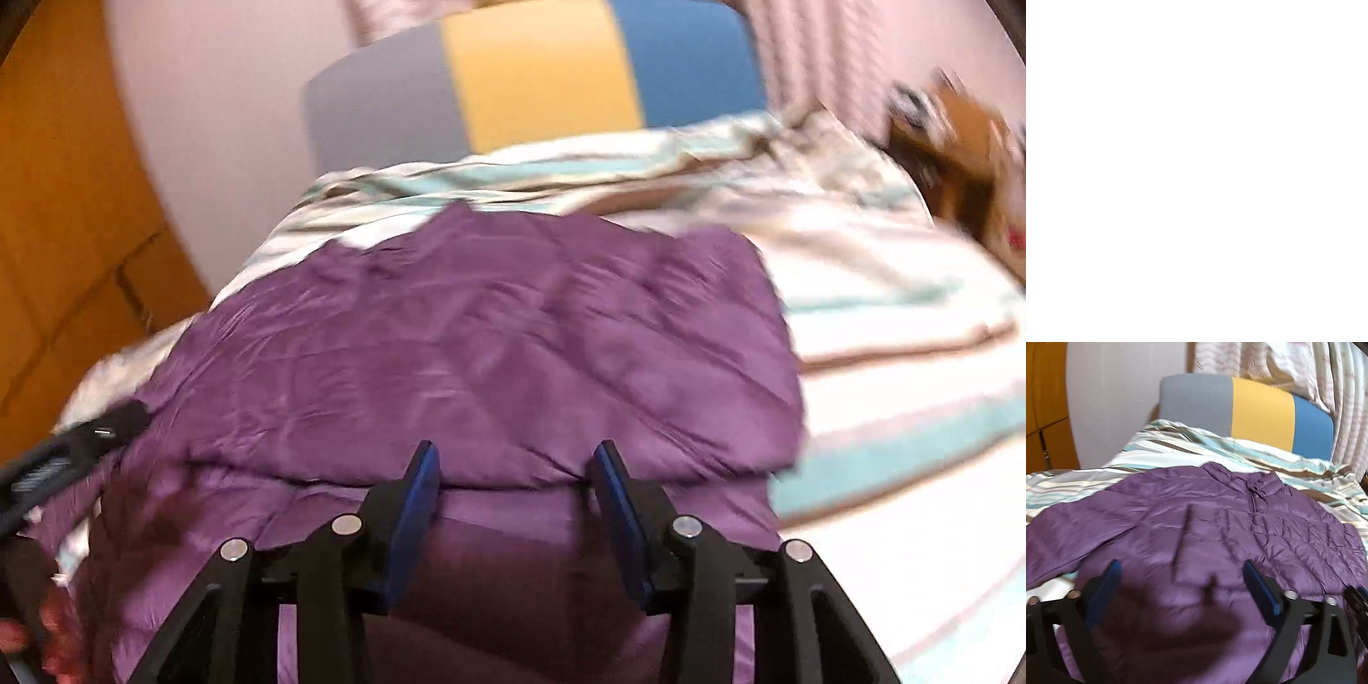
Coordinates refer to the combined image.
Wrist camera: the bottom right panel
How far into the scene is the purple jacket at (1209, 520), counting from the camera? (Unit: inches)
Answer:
9.5 inches
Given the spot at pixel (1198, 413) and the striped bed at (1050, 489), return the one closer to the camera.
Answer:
the striped bed at (1050, 489)
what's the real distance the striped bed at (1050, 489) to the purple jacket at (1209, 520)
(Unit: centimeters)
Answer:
41.3 centimeters
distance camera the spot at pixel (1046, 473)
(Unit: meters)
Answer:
0.349 meters
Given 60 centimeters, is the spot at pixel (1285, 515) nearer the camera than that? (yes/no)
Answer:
yes
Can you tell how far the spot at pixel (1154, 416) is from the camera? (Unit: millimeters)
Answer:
1016 millimeters
